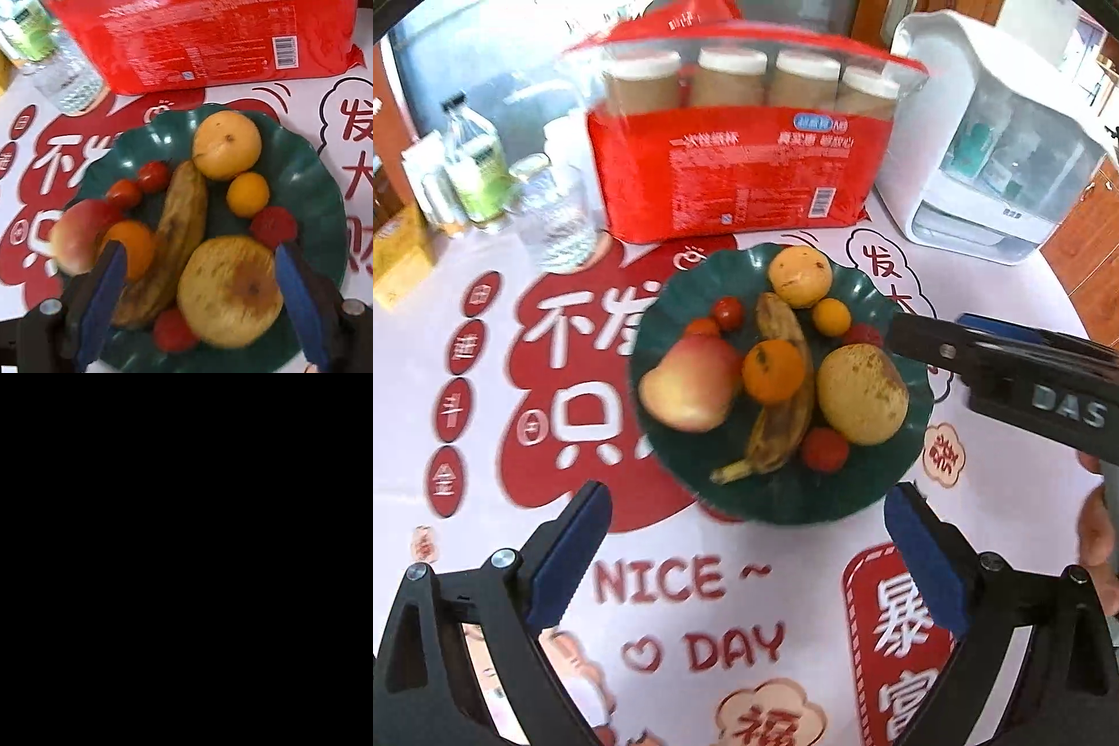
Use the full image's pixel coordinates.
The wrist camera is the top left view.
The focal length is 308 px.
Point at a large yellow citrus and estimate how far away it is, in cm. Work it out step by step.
Position in the image: (226, 144)
Edge pixels: (194, 161), (257, 128)
Size in pixels = √((257 - 194)² + (161 - 128)²) = 71 px
Physical size ≈ 5.5 cm
Depth = focal length × physical size / size in pixels = 308 × 5.5 / 71 = 23.9 cm
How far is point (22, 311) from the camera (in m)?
0.257
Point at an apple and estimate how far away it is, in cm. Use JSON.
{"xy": [77, 235], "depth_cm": 20.6}
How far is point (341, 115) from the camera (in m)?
0.266
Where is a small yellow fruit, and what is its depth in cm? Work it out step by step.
Position in the image: (248, 195)
Edge pixels: (231, 211), (265, 177)
Size in pixels = √((265 - 231)² + (211 - 177)²) = 48 px
Physical size ≈ 3.5 cm
Depth = focal length × physical size / size in pixels = 308 × 3.5 / 48 = 22.5 cm
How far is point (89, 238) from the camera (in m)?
0.206
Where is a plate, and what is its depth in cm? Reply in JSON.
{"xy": [200, 368], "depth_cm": 18.2}
